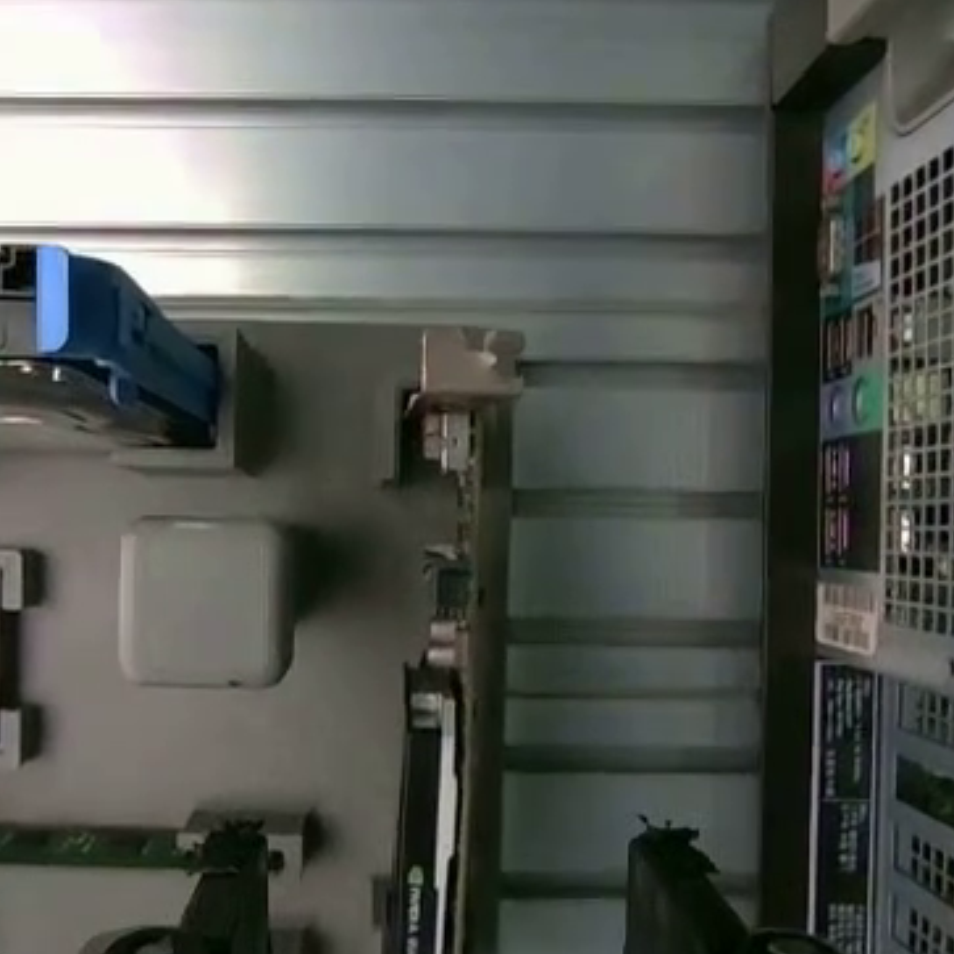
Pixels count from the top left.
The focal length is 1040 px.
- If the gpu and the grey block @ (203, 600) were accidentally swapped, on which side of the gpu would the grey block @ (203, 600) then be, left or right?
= right
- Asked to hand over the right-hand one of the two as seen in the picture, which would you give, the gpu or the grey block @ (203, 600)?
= the gpu
